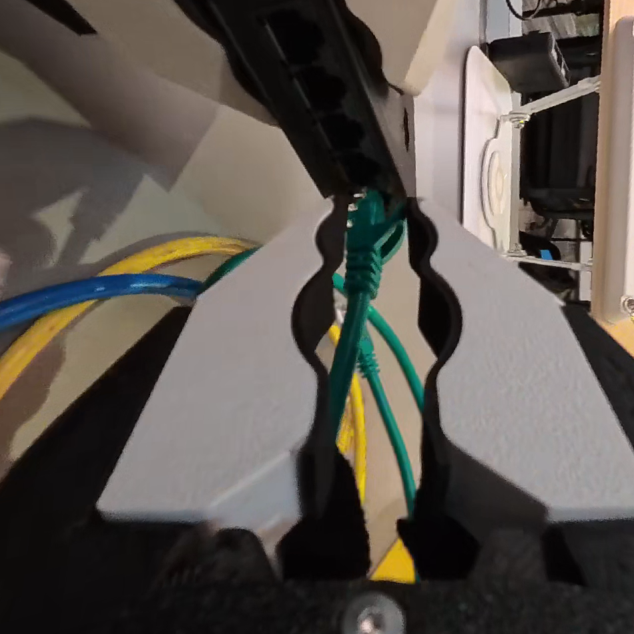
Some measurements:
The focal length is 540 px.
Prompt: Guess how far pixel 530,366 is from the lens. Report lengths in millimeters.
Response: 80

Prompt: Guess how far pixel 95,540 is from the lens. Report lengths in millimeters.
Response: 68

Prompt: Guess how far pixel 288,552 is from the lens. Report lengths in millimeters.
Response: 249

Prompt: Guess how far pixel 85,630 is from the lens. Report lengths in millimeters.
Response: 57

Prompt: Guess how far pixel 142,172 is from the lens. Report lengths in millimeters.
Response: 170

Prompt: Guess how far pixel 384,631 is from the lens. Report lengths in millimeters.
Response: 55

